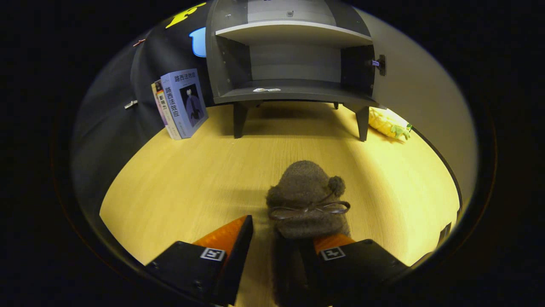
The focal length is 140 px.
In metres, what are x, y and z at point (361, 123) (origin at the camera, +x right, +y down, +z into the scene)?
(0.218, -0.104, 0.298)

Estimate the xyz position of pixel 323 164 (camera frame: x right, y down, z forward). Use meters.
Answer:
(0.096, 0.013, 0.270)

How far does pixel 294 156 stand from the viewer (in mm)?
297

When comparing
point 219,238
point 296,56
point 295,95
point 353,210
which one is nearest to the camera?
point 219,238

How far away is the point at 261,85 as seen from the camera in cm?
34.2

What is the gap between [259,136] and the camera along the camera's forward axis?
37.4cm

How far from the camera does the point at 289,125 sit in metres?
0.41

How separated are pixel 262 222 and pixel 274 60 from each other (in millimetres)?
598

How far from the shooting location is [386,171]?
229 millimetres

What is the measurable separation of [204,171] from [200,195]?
0.07 meters

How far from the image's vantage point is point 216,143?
363 millimetres

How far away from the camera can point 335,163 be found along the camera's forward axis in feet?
0.88

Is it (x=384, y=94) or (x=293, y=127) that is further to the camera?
(x=293, y=127)

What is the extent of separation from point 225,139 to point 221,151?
0.197ft

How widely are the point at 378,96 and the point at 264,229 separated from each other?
361 mm

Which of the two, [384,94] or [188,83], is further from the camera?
[188,83]

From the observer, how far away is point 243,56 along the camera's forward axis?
336 mm

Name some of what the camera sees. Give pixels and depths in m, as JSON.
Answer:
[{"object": "wooden floor", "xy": [191, 179], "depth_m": 0.259}]
